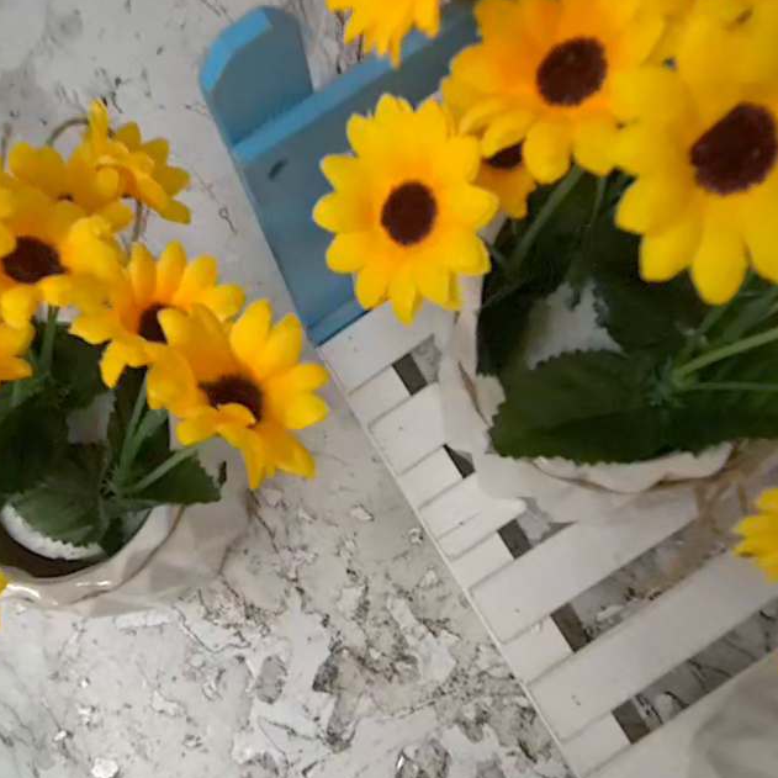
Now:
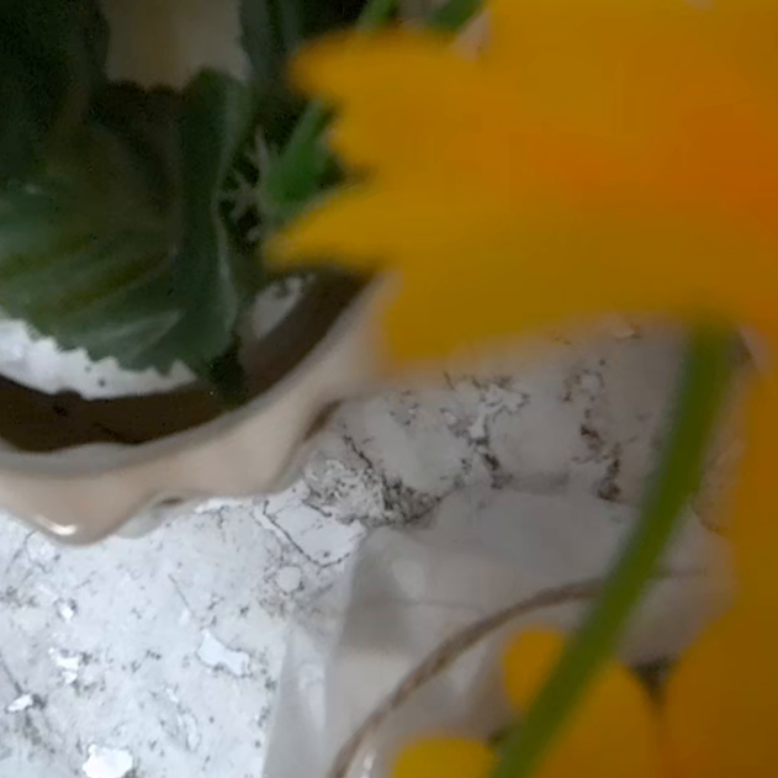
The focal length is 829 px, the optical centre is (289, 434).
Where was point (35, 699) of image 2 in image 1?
[67, 733]
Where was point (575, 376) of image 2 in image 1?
[340, 542]
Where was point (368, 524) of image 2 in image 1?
[236, 628]
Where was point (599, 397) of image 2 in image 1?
[353, 552]
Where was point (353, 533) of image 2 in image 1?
[229, 633]
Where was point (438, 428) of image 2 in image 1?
[270, 574]
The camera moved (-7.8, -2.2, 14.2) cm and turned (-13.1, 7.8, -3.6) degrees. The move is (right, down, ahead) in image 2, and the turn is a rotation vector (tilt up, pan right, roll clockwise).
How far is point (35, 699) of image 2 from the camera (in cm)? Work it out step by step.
Match in image 1: (67, 733)
Lens distortion: small, but non-square pixels can throw off triangulation
Depth ≈ 16.1 cm
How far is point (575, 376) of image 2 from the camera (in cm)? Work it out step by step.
Match in image 1: (340, 542)
Lens distortion: small
With the camera's turn undone = (340, 542) rotated by (13.1, -7.8, 3.6) degrees = (226, 351)
Disparity in x = 226 - 575 = -349 px
Pixels from centre = 226 - 289 = -63 px
Depth = (focal length × move right - pixels from centre × move ahead) / disparity = (829 × (-7.8) - (-63) × 14.2) / (-349) = (-6466.2 - (-894.6)) / (-349) = -5571.6 / (-349) = 16.0 cm
